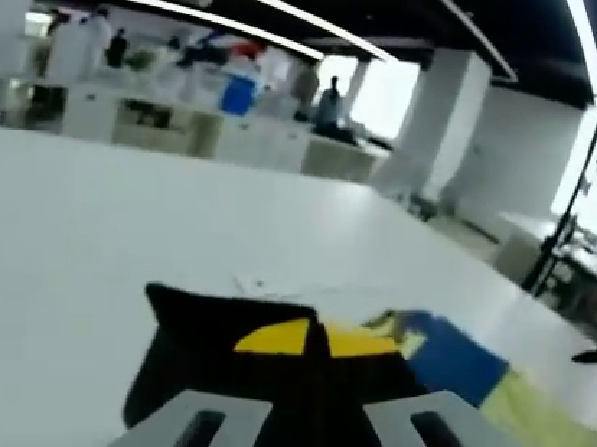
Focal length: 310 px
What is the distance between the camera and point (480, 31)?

Around 9.2 ft.

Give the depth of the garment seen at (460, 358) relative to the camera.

Around 1.2 ft.

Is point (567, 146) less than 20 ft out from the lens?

Yes.

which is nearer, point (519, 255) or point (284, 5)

Point (519, 255).

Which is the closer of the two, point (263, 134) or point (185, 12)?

Point (263, 134).

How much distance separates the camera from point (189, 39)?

Around 17.0 ft.

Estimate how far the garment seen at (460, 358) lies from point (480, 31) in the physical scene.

Around 13.5 ft.

